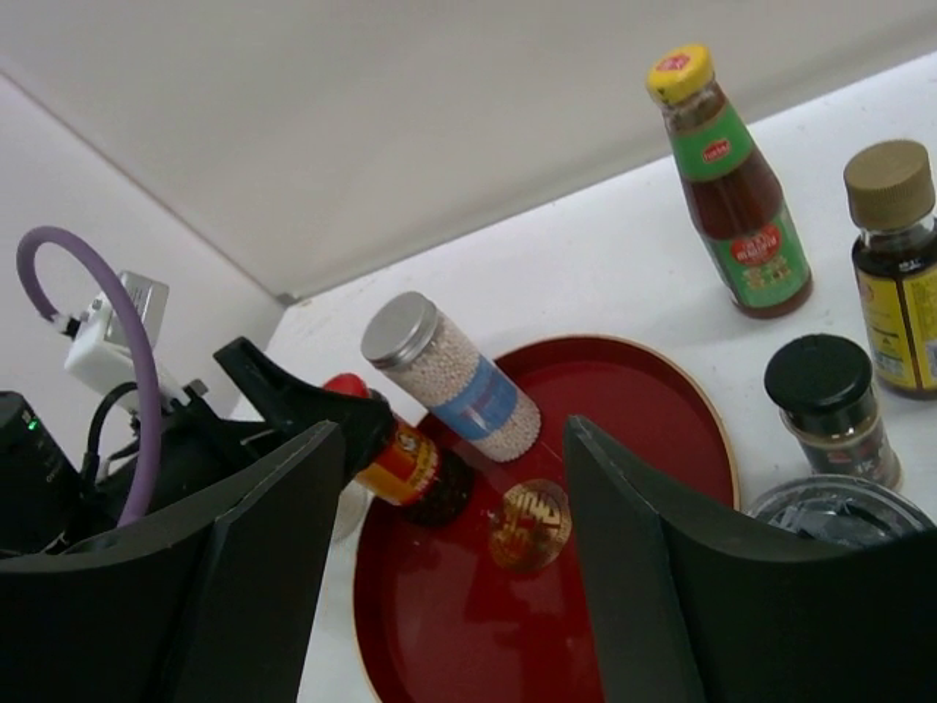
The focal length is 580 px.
Compared with the jaws, the small black-capped jar is off to the right.
